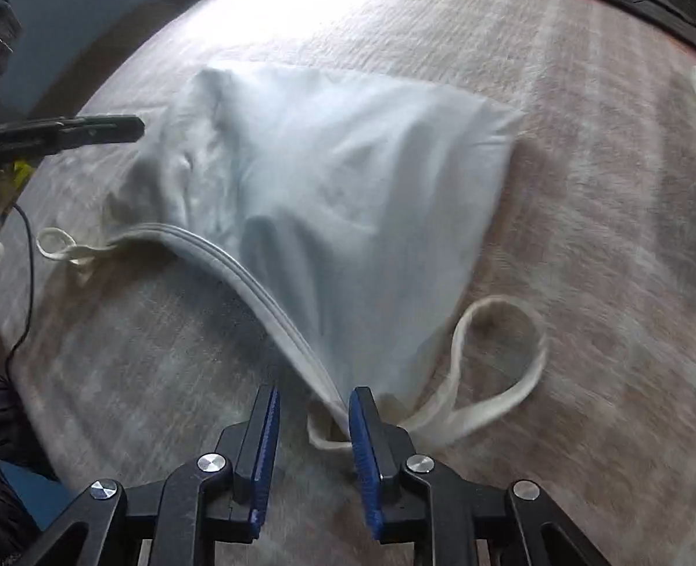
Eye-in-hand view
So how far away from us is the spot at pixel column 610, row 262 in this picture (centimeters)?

14.1 cm or so.

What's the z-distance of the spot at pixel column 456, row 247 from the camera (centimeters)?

Looks like 15.0 cm.

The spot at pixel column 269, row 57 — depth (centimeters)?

Somewhere near 27.4 cm.

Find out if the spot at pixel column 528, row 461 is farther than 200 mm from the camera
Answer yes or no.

no

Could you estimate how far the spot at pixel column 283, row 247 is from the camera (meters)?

It's 0.158 m away.

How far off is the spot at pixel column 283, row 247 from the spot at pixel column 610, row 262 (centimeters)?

16.1 cm or so.

